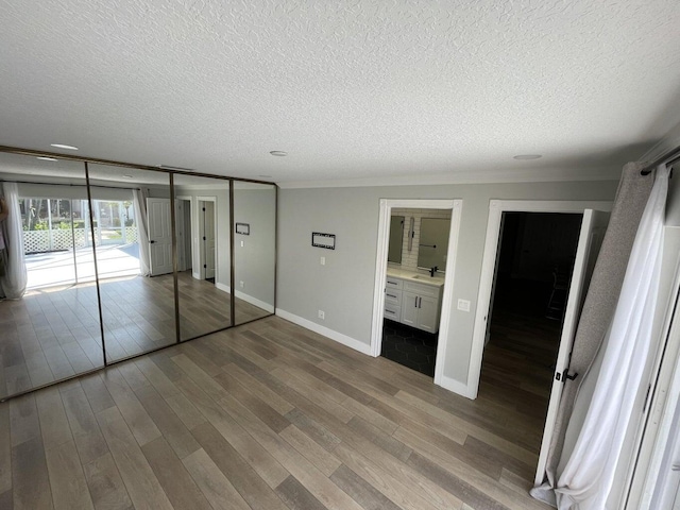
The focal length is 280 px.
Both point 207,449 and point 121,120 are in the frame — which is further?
point 207,449

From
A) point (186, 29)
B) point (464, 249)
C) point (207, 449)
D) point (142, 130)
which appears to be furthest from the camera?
point (464, 249)

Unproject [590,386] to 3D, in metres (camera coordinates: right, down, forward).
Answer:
(1.57, 0.82, 1.78)

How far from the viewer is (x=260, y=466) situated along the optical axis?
2111 millimetres

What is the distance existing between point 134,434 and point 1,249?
2310 millimetres

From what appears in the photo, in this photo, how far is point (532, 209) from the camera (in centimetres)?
257

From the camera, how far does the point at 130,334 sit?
3.99 m

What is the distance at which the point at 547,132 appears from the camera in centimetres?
145

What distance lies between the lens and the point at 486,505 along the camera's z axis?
1908 mm

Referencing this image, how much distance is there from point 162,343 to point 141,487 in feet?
7.35

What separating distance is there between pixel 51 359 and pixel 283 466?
10.4 feet

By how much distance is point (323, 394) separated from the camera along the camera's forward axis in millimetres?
2965

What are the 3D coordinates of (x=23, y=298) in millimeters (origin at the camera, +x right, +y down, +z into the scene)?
(-3586, 488, 3230)

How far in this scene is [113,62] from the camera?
900 millimetres

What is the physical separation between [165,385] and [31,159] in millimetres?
2543

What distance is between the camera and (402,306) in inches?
181

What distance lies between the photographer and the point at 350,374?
3.35 m

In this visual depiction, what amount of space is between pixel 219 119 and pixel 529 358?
4.57m

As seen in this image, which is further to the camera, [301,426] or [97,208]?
[97,208]

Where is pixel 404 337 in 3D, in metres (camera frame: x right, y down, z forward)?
(0.99, 1.27, 4.39)

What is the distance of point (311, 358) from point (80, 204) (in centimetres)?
310

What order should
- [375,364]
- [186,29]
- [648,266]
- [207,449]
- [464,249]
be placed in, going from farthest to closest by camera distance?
1. [375,364]
2. [464,249]
3. [207,449]
4. [648,266]
5. [186,29]

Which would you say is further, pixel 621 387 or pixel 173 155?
pixel 173 155
